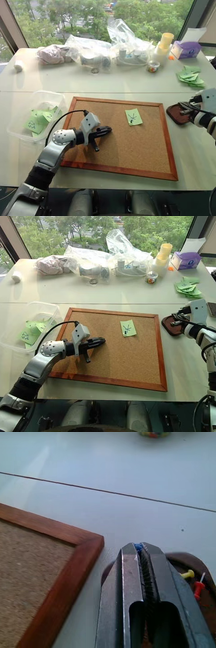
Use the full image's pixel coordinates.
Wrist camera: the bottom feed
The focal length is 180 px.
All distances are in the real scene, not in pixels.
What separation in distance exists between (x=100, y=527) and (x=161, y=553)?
0.110 metres

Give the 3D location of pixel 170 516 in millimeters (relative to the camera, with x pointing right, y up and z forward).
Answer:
(64, 24, 179)

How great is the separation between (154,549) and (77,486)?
173 mm

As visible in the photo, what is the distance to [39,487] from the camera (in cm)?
23.5

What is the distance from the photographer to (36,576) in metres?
0.149

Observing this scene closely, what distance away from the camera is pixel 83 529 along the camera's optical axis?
17.2 cm

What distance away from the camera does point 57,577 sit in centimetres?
14.6

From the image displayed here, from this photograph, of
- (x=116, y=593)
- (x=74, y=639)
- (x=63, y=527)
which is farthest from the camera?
(x=63, y=527)

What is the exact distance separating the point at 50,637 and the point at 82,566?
0.183 feet

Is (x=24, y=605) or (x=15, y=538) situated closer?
(x=24, y=605)

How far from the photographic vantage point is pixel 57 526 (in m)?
0.177

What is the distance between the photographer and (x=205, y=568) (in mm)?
139

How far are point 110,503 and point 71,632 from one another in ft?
0.444

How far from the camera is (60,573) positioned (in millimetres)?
148

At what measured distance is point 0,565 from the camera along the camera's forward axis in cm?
15.6

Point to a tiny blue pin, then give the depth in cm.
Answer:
(137,547), 8.9 cm

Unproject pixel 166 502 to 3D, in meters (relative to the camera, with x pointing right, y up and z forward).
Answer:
(0.065, 0.042, 0.191)

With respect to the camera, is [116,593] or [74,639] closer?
[116,593]
